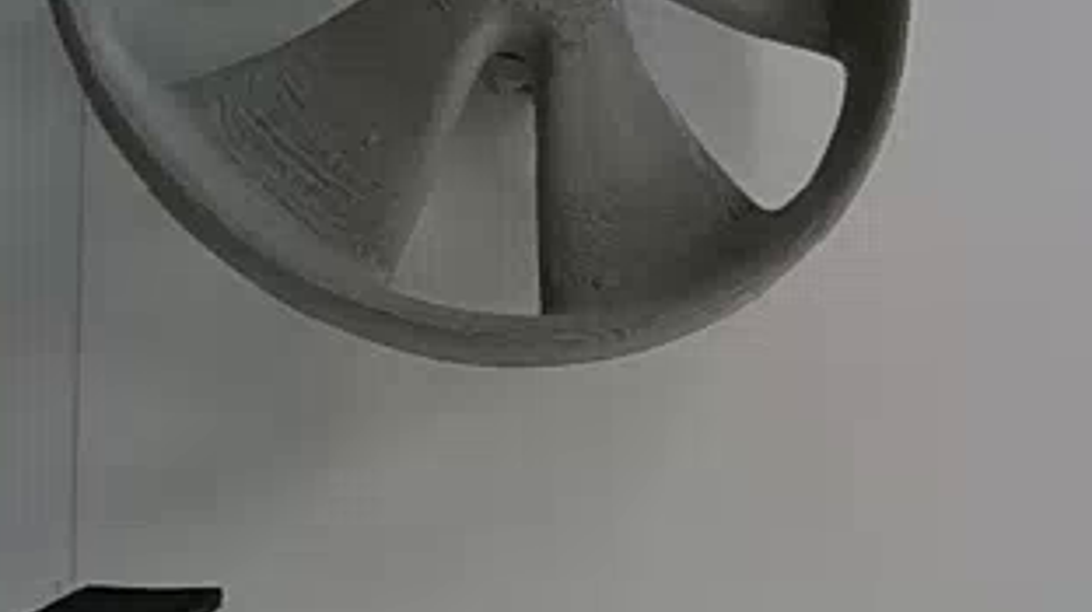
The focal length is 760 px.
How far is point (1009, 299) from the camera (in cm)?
36.5
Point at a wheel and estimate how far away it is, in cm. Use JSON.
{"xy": [278, 148], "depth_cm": 23.7}
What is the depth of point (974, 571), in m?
0.34
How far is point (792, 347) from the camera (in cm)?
35.0
